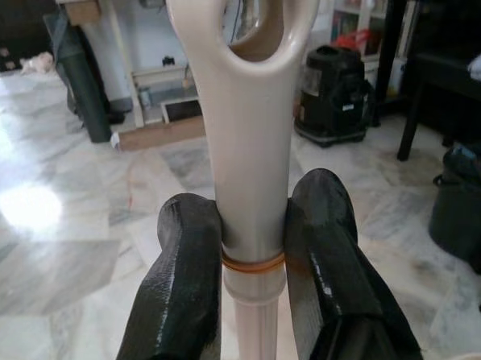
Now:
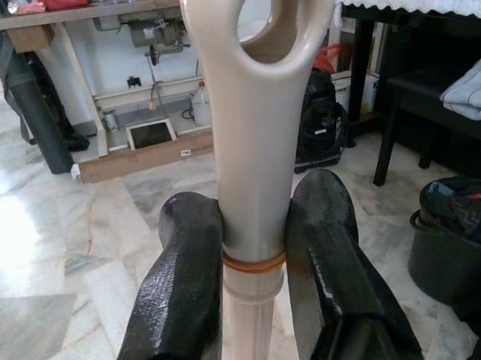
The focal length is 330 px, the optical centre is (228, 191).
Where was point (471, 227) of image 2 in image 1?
out of view
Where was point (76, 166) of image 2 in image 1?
[115, 135]
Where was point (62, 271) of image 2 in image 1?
[106, 222]
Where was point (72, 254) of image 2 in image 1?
[114, 209]
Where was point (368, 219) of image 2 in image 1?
[391, 189]
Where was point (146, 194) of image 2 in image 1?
[180, 162]
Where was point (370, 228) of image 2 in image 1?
[392, 196]
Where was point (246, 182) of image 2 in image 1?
moved
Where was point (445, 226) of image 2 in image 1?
[466, 183]
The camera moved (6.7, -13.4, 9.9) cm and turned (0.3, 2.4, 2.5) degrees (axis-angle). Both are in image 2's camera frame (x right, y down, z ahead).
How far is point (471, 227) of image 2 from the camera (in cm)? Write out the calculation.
In image 1: out of view, so can't triangulate
Estimated depth ≈ 82.2 cm
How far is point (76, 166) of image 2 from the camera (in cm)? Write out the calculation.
In image 1: (115, 135)
Lens distortion: small
Corrected for the turn = (115, 135) rotated by (-0.3, -2.4, -2.5) degrees = (97, 141)
Disparity in y = 141 − 166 = -25 px
Pixels from centre = 141 − 191 = -50 px
Depth = (focal length × move down − pixels from centre × move ahead) / disparity = (330 × (-13.4) − (-50) × 9.9) / (-25) = (-4422 − (-495)) / (-25) = -3927 / (-25) = 157.1 cm
